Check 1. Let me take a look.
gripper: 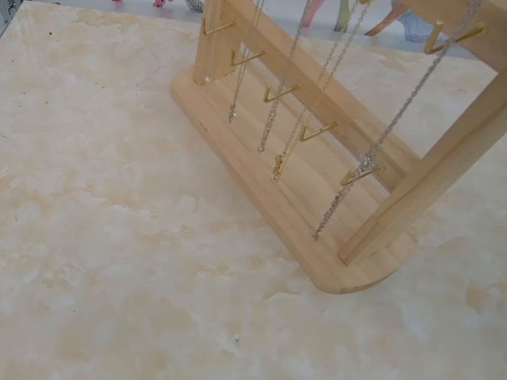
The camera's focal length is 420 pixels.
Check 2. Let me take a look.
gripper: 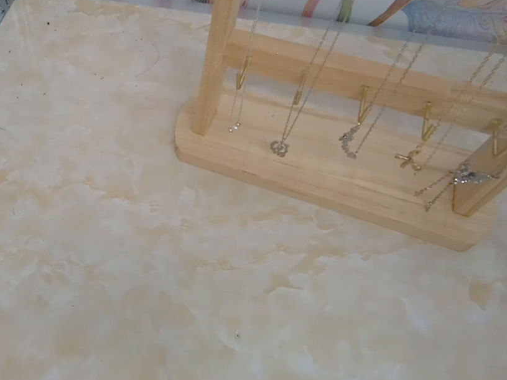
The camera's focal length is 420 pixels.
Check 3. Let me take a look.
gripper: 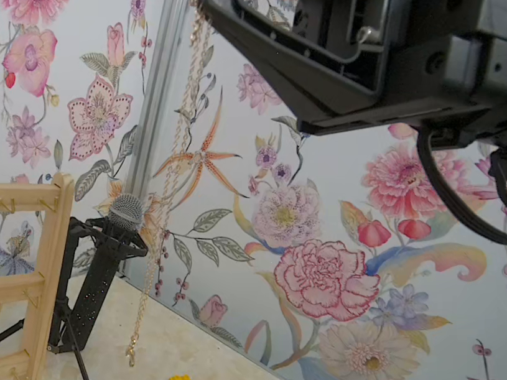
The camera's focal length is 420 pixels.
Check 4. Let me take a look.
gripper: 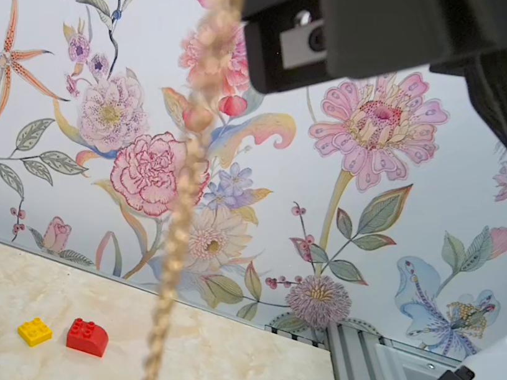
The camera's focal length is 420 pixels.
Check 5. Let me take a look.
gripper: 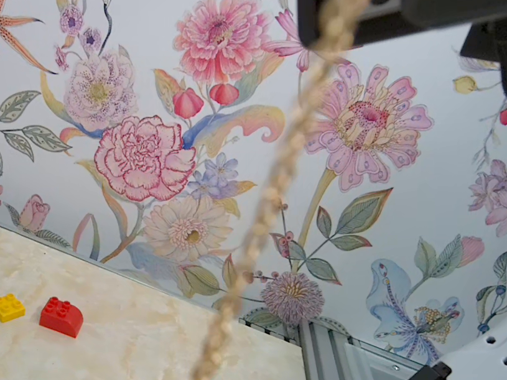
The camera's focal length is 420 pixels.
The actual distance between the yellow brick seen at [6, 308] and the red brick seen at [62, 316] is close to 68 millimetres.
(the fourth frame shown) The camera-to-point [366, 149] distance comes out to 653 millimetres.
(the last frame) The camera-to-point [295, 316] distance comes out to 713 millimetres.
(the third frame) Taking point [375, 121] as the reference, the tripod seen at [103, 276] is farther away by 352 millimetres.
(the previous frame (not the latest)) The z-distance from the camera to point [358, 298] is 709 millimetres.
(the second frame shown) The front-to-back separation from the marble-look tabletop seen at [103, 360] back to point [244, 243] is 78 millimetres.
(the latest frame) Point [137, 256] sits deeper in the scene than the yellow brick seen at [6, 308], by 268 millimetres.
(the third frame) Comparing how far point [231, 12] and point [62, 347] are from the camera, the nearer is point [231, 12].
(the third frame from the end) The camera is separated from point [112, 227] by 547 millimetres.
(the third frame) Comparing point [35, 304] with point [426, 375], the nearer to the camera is point [35, 304].
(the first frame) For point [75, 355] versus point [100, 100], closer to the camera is point [75, 355].
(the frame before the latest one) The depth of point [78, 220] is 693 millimetres.
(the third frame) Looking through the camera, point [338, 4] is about 198 millimetres away.
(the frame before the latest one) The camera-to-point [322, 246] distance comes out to 690 millimetres.
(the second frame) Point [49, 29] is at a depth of 441 millimetres.
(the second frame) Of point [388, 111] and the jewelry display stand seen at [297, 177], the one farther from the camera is point [388, 111].
